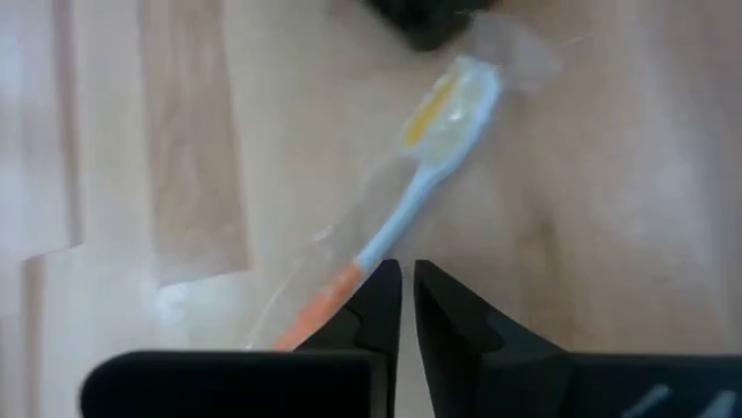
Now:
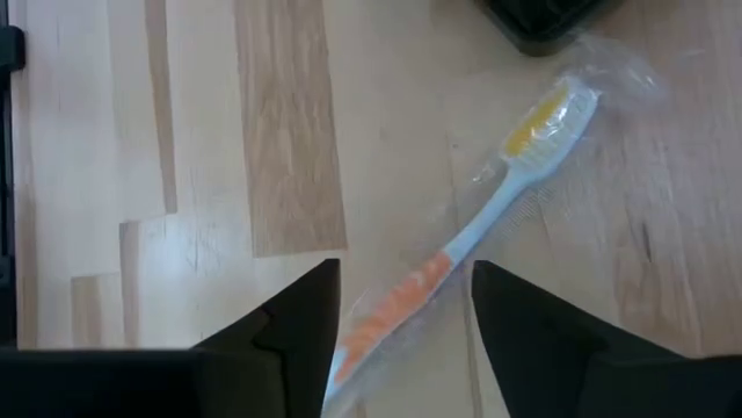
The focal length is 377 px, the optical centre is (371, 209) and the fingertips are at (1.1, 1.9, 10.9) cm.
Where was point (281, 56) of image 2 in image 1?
[184, 68]
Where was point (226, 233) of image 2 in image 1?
[130, 264]
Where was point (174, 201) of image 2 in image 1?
[80, 231]
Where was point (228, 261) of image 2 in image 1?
[132, 293]
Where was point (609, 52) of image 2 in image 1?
[499, 28]
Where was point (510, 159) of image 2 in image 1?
[414, 150]
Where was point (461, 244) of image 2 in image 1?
[374, 250]
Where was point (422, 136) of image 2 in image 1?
[323, 139]
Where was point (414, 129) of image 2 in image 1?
[315, 132]
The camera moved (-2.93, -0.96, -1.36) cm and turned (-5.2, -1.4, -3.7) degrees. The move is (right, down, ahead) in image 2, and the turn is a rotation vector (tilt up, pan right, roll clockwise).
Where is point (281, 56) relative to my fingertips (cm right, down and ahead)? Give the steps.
In image 1: (184, 68)
Lens distortion: small
Corrected for the turn = (184, 68) rotated by (5.2, 1.4, 3.7) degrees = (199, 17)
Shift in x = 199 - 281 = -82 px
Pixels from centre = 199 - 371 = -172 px
Depth = (focal length · move right - pixels from centre · move ahead) / shift = (377 · (-2.93) - (-172) · (-1.36)) / (-82) = (-1104.61 - 233.92) / (-82) = -1338.53 / (-82) = 16.3 cm
Right of the camera = (x - centre x) · depth / focal length = (281 - 371) · 16.3 / 377 = -3.9 cm
Down from the camera = (y - centre y) · depth / focal length = (56 - 209) · 16.3 / 377 = -6.6 cm
Offset = (right, down, depth) - fingertips = (-3.9, -6.6, 16.3) - (1.1, 1.9, 10.9) = (-5.0, -8.5, 5.4) cm
Would the fingertips close on that exact spot? no
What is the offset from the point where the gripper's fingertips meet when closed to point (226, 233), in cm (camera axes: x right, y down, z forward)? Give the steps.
In image 1: (130, 264)
Lens distortion: small
Corrected for the turn = (130, 264) rotated by (5.2, 1.4, 3.7) degrees = (143, 214)
Shift in x = 143 - 226 = -83 px
Pixels from centre = 143 - 371 = -228 px
Depth = (focal length · move right - pixels from centre · move ahead) / shift = (377 · (-2.93) - (-228) · (-1.36)) / (-83) = (-1104.61 - 310.08) / (-83) = -1414.69 / (-83) = 17.0 cm
Right of the camera = (x - centre x) · depth / focal length = (226 - 371) · 17.0 / 377 = -6.5 cm
Down from the camera = (y - centre y) · depth / focal length = (233 - 209) · 17.0 / 377 = 1.1 cm
Offset = (right, down, depth) - fingertips = (-6.5, 1.1, 17.0) - (1.1, 1.9, 10.9) = (-7.6, -0.8, 6.1) cm
Would the fingertips close on that exact spot? no
